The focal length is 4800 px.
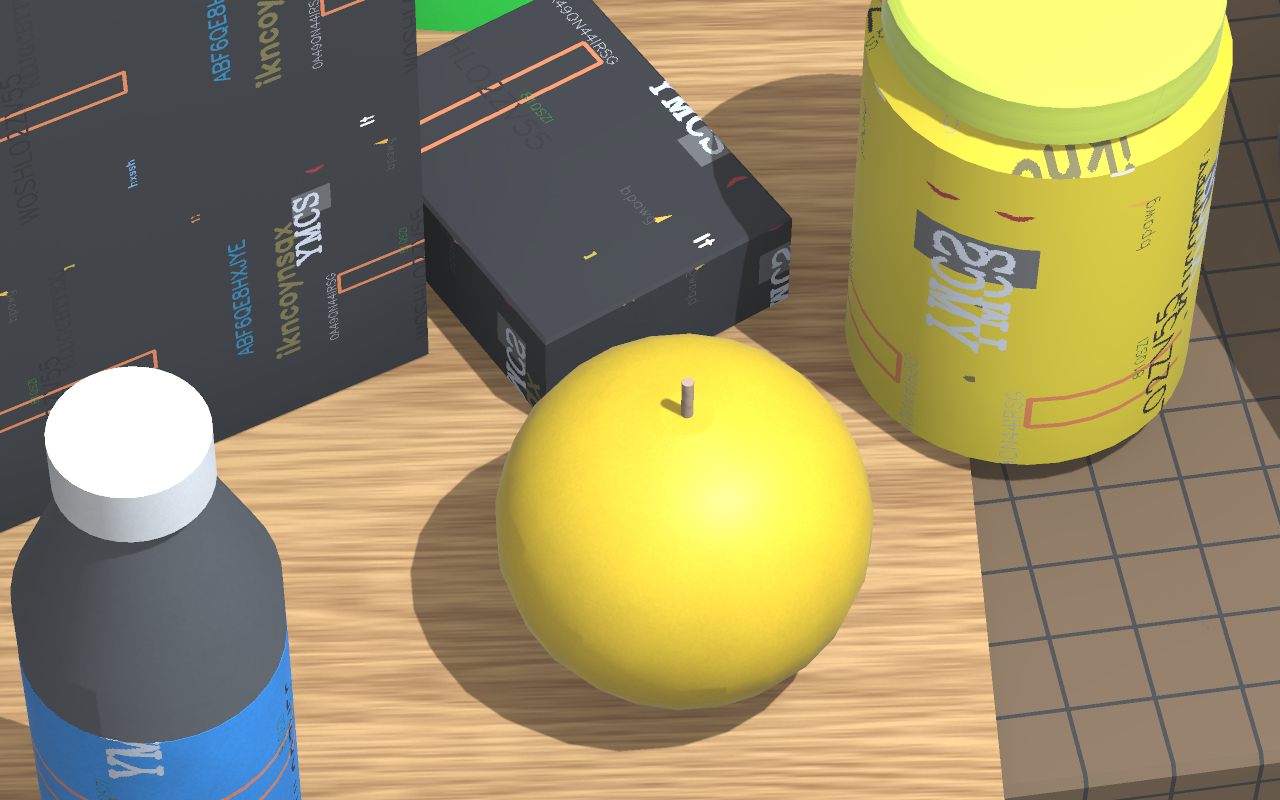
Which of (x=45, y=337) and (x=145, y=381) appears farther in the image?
(x=45, y=337)

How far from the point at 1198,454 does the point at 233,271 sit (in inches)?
8.52

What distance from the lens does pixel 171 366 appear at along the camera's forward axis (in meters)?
1.020

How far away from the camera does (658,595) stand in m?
0.956

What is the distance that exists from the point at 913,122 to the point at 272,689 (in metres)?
0.182

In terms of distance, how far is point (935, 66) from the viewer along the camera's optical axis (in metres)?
0.961

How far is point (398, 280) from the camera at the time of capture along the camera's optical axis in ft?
3.409

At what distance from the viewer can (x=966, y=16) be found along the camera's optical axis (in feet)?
3.171

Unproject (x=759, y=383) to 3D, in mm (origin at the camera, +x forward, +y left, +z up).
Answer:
(972, -24, 3)

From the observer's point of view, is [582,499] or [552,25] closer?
[582,499]

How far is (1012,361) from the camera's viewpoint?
101.2cm

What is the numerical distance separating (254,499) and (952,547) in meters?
0.151

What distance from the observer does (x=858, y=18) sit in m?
1.130

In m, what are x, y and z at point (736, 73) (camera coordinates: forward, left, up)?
(1.118, -0.023, 0.076)

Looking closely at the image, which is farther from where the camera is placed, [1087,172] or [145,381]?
[1087,172]

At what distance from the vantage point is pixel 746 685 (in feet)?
3.200

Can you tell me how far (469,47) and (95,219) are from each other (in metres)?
0.139

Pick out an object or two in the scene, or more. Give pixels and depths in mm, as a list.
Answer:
- bottle [151, 609]: 869 mm
